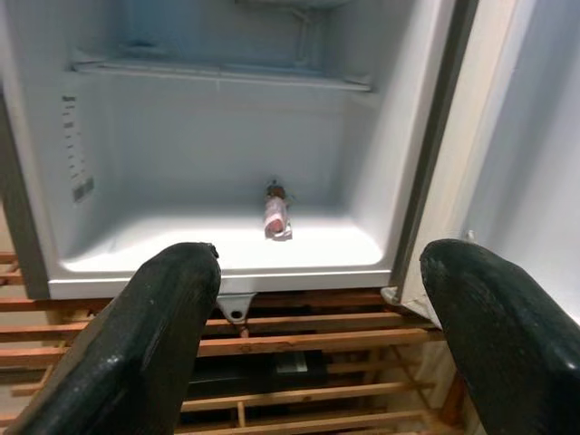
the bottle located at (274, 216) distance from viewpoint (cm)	47.2
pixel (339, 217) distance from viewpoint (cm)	52.6
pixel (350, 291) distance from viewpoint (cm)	44.2
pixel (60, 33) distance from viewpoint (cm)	35.2
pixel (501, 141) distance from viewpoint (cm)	26.7
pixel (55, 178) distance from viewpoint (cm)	35.3
